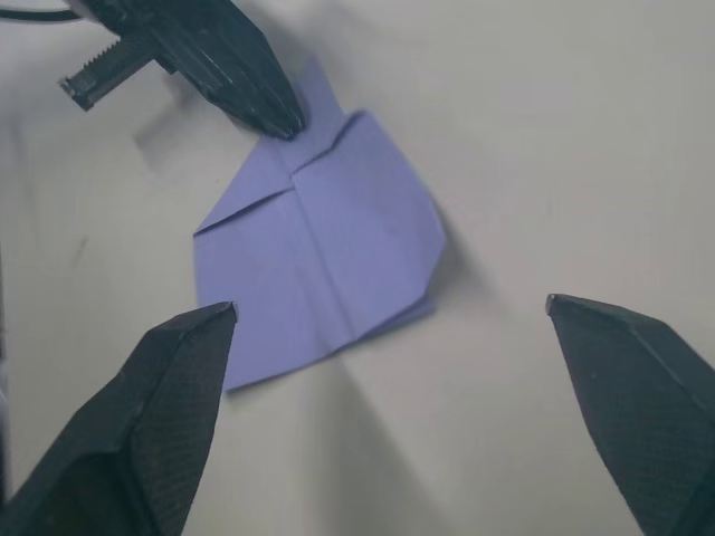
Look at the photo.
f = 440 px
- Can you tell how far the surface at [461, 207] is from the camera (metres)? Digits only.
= 0.145
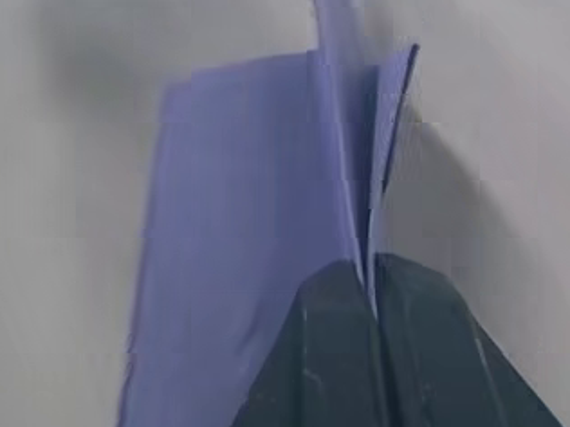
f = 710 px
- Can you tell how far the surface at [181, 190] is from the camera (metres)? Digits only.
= 0.156
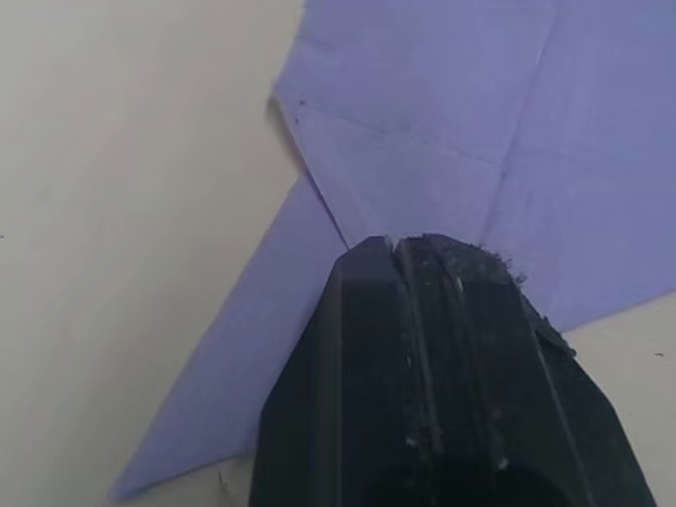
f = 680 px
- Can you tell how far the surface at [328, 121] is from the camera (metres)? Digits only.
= 0.106
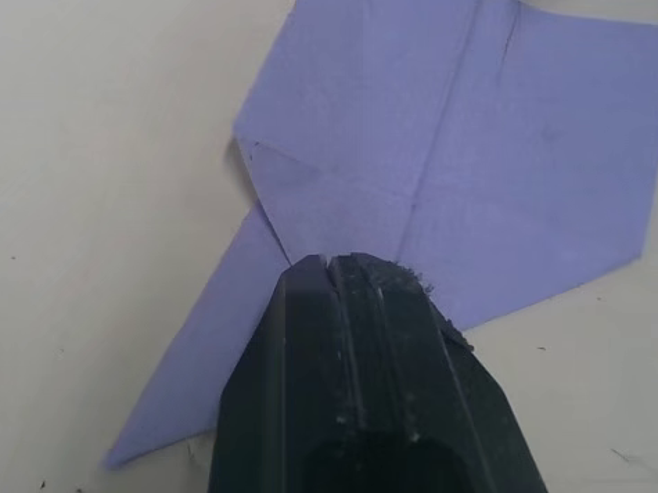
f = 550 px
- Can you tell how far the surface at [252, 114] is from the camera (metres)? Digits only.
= 0.114
